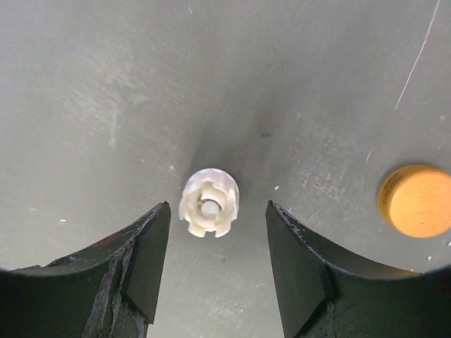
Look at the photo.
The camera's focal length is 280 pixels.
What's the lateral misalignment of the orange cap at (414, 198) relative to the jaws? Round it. About 10 cm to the right.
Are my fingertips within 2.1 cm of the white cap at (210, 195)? yes
